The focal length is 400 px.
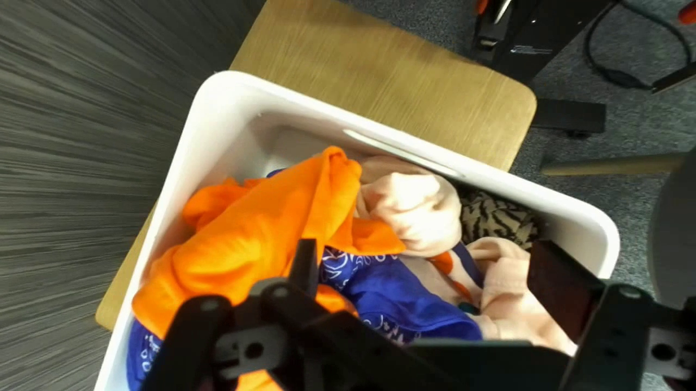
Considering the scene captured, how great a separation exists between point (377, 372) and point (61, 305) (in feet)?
1.88

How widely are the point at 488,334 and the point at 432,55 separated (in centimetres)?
28.5

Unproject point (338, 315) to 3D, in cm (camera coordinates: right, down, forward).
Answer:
(-0.3, 2.9, 9.7)

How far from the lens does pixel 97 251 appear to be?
53.2 cm

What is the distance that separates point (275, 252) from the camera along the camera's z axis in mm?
251

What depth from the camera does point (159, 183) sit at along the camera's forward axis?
61.5 centimetres

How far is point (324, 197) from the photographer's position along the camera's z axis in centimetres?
25.0

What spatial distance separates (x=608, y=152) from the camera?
1.03 meters

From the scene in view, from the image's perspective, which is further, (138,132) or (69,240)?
(138,132)

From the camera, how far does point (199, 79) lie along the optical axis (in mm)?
631

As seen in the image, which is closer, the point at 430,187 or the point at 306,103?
the point at 306,103

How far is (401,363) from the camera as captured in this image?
7.9 centimetres

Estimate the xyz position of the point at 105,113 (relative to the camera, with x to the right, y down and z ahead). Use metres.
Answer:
(-0.285, -0.099, 0.467)

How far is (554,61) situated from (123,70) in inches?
40.13

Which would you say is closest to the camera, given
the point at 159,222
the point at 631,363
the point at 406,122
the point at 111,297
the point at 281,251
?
the point at 631,363

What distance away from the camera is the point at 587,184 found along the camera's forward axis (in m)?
1.03

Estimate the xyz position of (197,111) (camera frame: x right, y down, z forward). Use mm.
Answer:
(-103, -59, 269)

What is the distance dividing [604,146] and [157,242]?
110.7cm

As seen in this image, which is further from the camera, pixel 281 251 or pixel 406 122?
pixel 406 122

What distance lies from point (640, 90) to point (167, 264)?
1.20 m

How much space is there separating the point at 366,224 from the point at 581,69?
103.3cm

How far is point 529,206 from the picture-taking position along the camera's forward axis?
28.6 cm

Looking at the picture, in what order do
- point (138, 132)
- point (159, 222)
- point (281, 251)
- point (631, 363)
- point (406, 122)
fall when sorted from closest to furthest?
point (631, 363) < point (281, 251) < point (159, 222) < point (406, 122) < point (138, 132)
